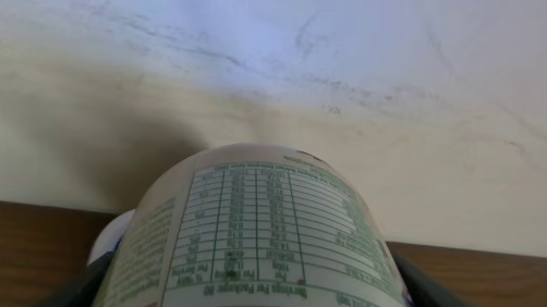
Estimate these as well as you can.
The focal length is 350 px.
The vector from the round container seen at column 263, row 246 to the point at column 248, row 230 has a length of 5 millimetres.
The actual distance between the point at column 70, row 107 and the point at column 381, row 58 is close to 144 millimetres.
The point at column 397, row 221 and the point at column 520, row 169 are 97 millimetres apart.
The point at column 397, row 221 sits 303 millimetres from the camera.
Judging by eye, the point at column 484, row 186 is 287 millimetres from the camera.
